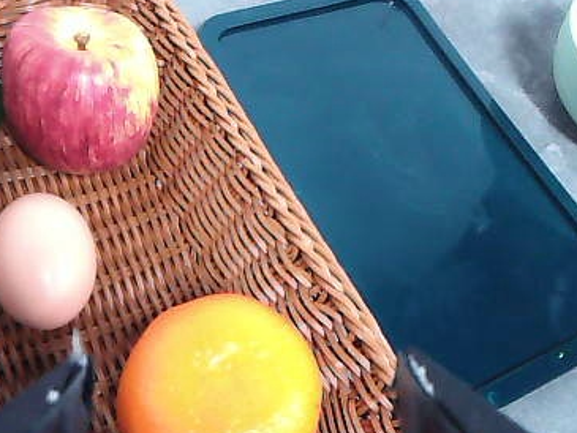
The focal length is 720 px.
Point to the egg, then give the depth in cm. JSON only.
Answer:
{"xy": [43, 261], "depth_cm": 28.3}

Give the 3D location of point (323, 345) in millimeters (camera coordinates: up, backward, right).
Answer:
(-53, -299, 14)

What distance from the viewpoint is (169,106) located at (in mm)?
355

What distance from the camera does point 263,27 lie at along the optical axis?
1.467ft

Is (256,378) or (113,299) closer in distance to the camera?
(256,378)

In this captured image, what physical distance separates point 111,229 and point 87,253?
4.6 cm

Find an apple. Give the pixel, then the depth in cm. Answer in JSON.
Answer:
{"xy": [81, 86], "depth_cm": 29.7}

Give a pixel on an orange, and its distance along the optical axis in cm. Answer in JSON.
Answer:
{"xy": [218, 400], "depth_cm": 25.2}

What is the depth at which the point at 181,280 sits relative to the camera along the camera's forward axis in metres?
0.339

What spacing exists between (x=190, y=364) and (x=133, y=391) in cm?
2.3

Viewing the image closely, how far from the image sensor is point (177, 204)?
35.3 cm

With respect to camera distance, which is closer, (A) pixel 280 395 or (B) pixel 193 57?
(A) pixel 280 395

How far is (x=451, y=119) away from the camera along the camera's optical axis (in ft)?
1.467

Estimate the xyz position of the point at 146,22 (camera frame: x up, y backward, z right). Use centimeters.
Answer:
(9.8, -35.9, -7.2)

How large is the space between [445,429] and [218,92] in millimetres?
256

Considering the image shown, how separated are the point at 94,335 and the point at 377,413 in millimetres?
126

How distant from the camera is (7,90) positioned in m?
0.308

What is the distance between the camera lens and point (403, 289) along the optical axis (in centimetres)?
37.6

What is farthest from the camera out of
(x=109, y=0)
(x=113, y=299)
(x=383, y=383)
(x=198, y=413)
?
(x=109, y=0)

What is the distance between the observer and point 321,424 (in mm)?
298
